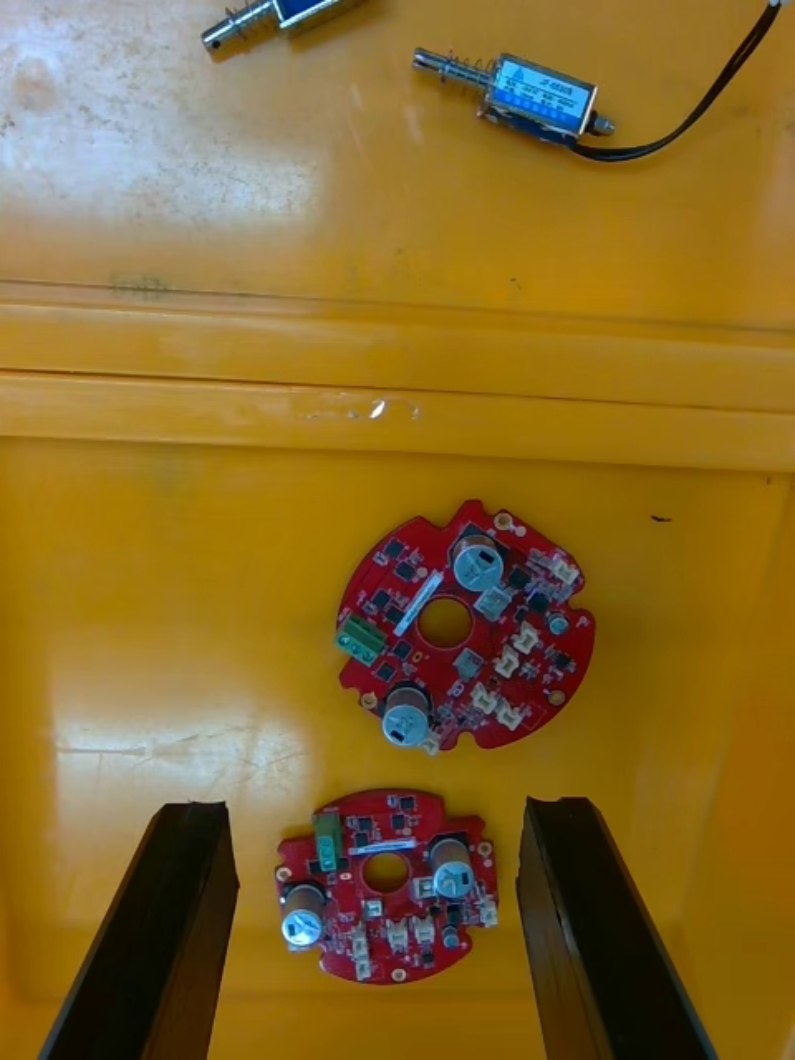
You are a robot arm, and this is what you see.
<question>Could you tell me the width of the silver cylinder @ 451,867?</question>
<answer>My estimate is 0.015 meters.</answer>
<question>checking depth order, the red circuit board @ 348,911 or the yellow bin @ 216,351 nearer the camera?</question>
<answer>The closer one is the yellow bin.</answer>
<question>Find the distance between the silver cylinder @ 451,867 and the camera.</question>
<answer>Estimated at 0.253 meters.</answer>
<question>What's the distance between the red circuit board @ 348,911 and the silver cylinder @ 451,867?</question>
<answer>0.053 meters or so.</answer>
